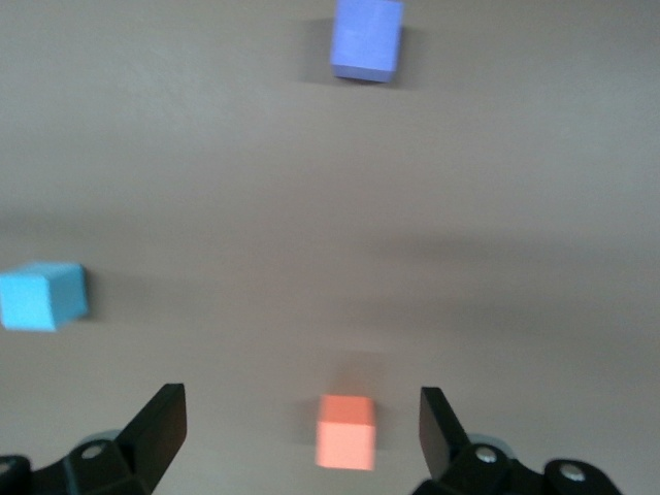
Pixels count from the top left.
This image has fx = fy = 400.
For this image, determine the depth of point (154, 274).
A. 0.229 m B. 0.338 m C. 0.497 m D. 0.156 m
C
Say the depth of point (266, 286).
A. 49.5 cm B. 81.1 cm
A
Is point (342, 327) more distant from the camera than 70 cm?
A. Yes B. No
B
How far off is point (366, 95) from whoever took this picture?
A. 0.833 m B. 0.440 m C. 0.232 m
B
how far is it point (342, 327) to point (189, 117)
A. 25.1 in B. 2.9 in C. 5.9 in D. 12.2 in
D
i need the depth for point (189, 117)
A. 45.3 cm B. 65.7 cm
A
